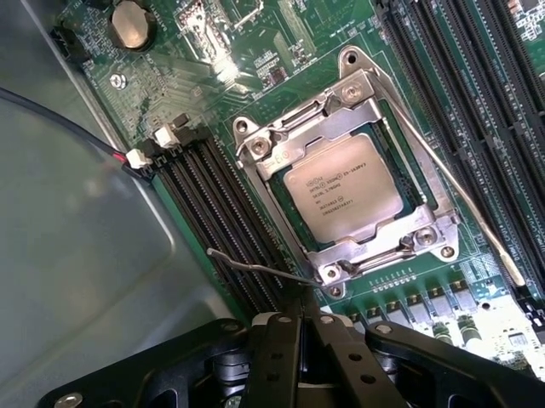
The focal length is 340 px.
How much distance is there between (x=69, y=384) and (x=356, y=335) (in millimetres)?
78

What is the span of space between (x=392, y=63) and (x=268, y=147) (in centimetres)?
6.2

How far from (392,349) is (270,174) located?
0.090m

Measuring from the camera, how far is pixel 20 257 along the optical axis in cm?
11.6

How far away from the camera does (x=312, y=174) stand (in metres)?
0.151

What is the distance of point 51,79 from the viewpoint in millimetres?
160

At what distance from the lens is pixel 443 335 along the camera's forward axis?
0.163 m

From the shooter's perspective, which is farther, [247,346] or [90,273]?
[90,273]

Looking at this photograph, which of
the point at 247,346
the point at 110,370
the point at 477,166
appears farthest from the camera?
the point at 477,166

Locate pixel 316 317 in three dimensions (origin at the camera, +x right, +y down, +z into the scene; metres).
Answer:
(0.015, 0.038, 0.117)

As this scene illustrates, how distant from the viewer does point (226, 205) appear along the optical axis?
0.174 metres

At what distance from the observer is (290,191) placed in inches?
6.13

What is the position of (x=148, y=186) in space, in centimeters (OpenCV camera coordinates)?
(-6.7, -1.2, 18.1)

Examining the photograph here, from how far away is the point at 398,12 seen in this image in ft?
0.414

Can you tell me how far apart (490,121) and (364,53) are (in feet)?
0.185

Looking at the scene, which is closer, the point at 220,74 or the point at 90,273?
the point at 90,273

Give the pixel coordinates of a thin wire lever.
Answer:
(470, 205)

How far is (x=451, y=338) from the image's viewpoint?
16.3cm

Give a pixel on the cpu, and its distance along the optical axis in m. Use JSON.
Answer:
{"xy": [342, 187], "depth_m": 0.148}
